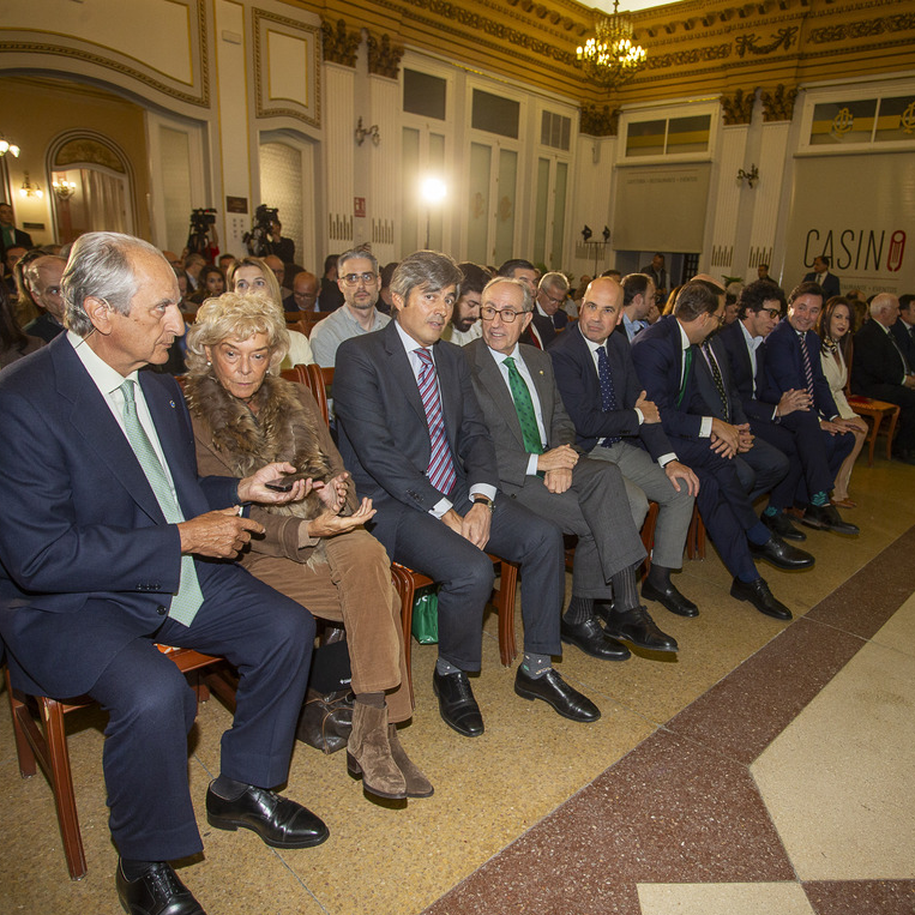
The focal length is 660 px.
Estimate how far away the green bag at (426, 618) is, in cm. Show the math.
Opposite edges: (426, 586), (426, 644)
True size ~ 22.7 cm
Size in pixels = 644 - 586 = 58 px
Depth = focal length * true size / size in pixels = 660 * 22.7 / 58 = 258.3 cm
